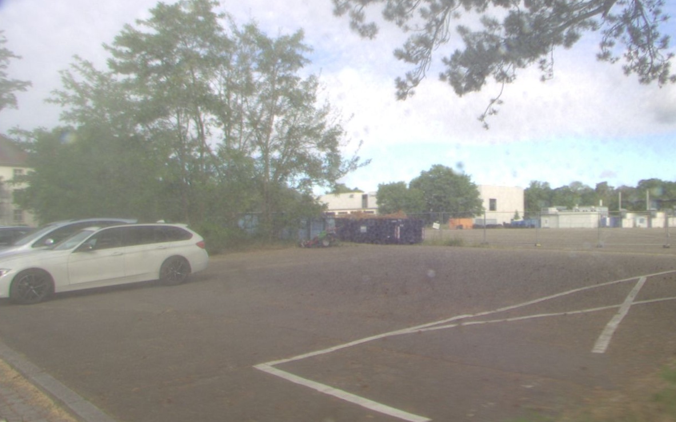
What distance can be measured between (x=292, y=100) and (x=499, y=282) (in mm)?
16485

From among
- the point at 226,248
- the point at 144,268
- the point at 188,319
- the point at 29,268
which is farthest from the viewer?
the point at 226,248

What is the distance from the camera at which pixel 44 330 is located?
8817mm

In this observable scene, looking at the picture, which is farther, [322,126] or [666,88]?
[322,126]

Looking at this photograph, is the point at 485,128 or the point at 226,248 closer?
the point at 485,128

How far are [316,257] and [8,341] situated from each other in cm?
1215

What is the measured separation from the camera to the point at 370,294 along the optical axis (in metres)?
10.8

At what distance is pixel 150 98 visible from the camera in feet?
79.9

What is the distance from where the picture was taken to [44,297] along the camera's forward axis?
39.2 feet

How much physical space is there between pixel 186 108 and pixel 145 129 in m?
2.96

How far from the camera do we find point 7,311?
10.9 m

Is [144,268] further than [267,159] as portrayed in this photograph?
No

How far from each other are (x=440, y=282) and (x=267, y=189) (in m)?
16.0

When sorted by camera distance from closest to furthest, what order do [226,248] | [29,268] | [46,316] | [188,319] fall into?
[188,319], [46,316], [29,268], [226,248]

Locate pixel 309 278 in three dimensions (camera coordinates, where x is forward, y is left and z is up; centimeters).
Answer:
(1365, 65, -157)

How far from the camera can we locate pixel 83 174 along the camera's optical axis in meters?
22.2

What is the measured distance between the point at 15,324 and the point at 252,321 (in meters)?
3.95

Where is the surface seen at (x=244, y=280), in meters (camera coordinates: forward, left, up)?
(13.86, 2.20, -1.61)

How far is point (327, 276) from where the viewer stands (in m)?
13.9

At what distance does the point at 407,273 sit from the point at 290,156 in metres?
14.7

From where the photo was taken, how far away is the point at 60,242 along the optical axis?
13393 mm

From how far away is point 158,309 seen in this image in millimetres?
10267

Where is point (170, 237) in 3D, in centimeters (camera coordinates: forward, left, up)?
(1367, 384, -59)
